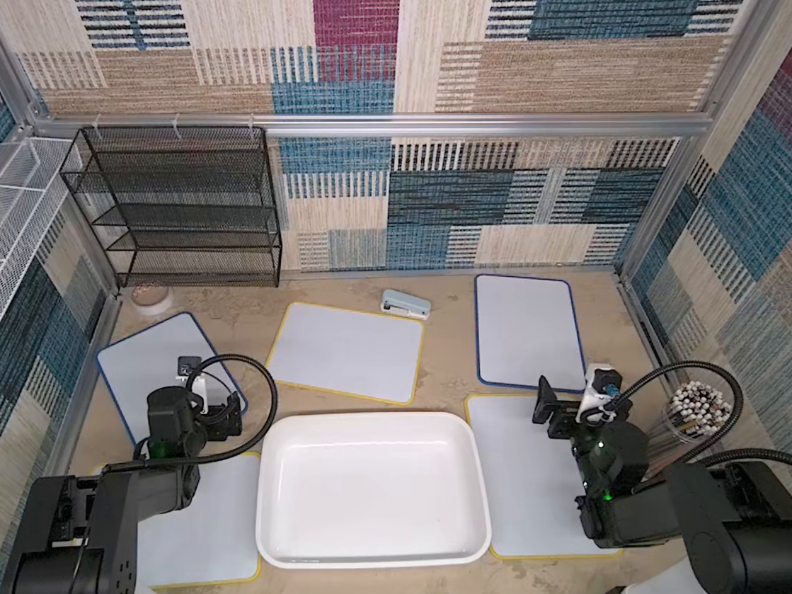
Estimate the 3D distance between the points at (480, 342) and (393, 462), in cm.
33.2
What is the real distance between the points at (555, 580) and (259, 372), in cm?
55.1
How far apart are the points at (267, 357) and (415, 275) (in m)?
0.41
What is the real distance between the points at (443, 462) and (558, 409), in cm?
22.0
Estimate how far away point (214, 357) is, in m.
0.80
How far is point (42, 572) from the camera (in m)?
0.45
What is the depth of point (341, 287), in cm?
120.8
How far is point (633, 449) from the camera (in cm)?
69.8
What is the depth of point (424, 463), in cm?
93.2
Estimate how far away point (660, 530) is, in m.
0.60
